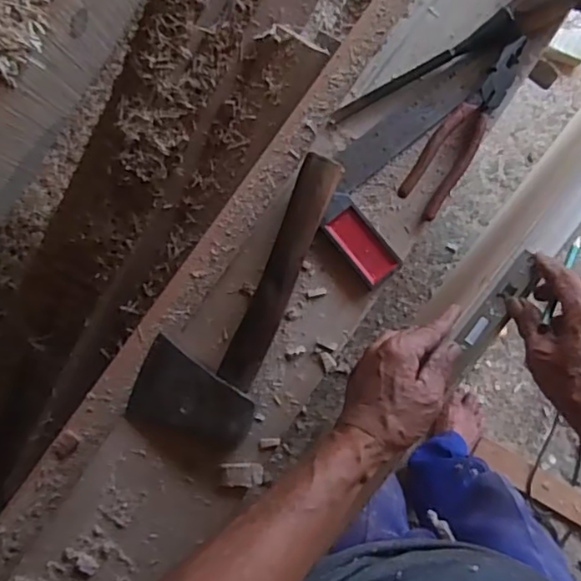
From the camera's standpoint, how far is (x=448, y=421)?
119.7cm

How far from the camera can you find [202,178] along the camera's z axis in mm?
829

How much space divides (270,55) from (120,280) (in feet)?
1.285

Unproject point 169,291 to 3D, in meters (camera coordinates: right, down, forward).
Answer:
(-0.131, 0.001, 0.663)

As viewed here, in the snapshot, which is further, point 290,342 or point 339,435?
point 290,342

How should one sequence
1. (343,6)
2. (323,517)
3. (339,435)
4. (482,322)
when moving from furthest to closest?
1. (343,6)
2. (482,322)
3. (339,435)
4. (323,517)

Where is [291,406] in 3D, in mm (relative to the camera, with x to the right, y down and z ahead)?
(2, 110, 578)

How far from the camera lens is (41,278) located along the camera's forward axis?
0.994 meters

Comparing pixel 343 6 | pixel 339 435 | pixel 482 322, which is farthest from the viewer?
pixel 343 6

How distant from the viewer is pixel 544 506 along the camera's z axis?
121.2 cm

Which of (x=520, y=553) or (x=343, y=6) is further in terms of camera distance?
(x=343, y=6)

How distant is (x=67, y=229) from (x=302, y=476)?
0.635 metres

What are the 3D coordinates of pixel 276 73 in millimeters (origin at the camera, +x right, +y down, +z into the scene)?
(-17, -273, 751)

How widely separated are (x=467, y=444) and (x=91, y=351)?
72.9 centimetres

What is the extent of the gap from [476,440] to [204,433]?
32.30 inches

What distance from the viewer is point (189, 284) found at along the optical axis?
2.171 ft

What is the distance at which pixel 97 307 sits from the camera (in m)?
0.932

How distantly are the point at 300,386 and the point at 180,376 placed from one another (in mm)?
112

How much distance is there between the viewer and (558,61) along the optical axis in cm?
124.3

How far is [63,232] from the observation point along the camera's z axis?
0.926 metres

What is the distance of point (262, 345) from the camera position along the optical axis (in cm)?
55.9

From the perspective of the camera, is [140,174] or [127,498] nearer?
[127,498]

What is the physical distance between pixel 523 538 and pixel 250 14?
0.686m
